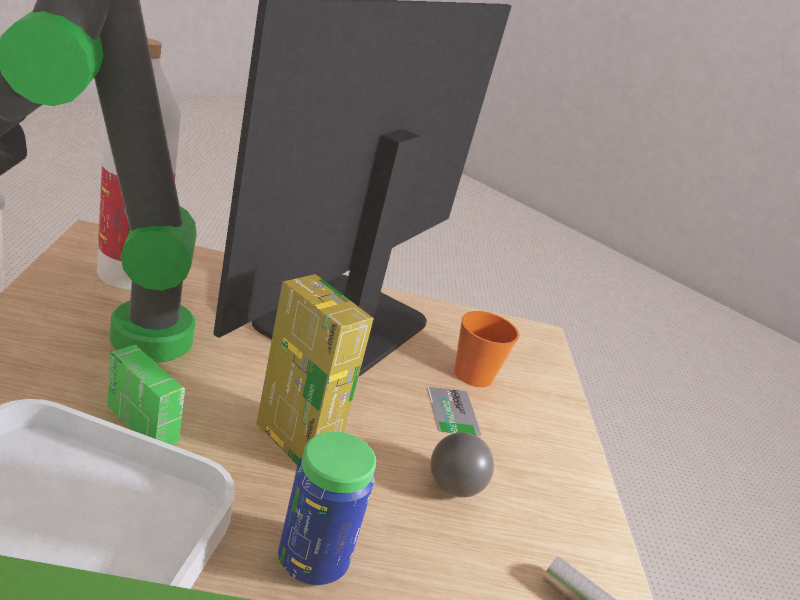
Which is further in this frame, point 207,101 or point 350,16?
point 207,101

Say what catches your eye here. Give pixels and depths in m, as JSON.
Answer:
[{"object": "ball", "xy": [462, 464], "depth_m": 0.729}]

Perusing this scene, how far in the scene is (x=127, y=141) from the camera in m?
0.72

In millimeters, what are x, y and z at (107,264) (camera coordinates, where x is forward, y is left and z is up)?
(943, 379, 46)

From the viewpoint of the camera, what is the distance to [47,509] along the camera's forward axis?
62.8 cm

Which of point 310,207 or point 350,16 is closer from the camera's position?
point 350,16

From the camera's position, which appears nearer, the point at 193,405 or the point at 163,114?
the point at 193,405

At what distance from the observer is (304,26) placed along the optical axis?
2.111 ft

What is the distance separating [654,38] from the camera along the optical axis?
3482 millimetres

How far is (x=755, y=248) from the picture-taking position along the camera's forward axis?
341.2 centimetres

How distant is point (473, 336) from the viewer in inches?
35.96

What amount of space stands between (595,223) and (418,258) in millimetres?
1218

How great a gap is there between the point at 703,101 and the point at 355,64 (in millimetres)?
3120

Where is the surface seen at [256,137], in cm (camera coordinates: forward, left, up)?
(65.3, 12.9, 14.6)

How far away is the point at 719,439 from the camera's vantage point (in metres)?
2.51

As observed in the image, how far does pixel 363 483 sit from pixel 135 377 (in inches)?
10.58

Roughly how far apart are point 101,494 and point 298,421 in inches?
7.52

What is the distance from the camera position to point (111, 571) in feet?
1.94
